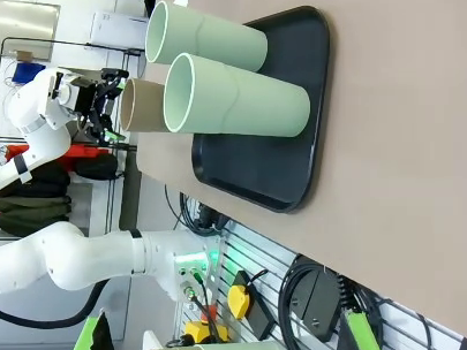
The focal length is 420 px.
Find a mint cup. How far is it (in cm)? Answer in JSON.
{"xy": [211, 98], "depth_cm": 41.6}
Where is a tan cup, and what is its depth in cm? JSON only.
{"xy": [142, 111], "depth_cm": 61.0}
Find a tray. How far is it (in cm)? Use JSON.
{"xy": [265, 170], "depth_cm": 57.0}
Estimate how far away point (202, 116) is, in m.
0.427
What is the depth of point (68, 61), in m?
3.937
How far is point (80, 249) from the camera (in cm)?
87.8
